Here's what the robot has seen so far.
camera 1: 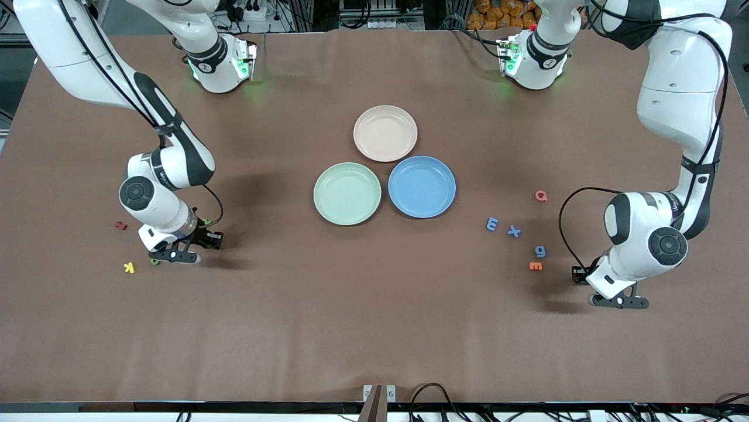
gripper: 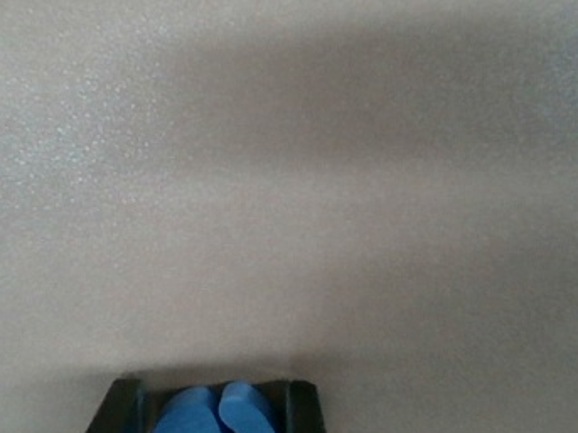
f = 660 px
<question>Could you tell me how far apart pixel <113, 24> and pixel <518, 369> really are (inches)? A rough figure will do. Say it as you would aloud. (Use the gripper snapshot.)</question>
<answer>Five inches.</answer>
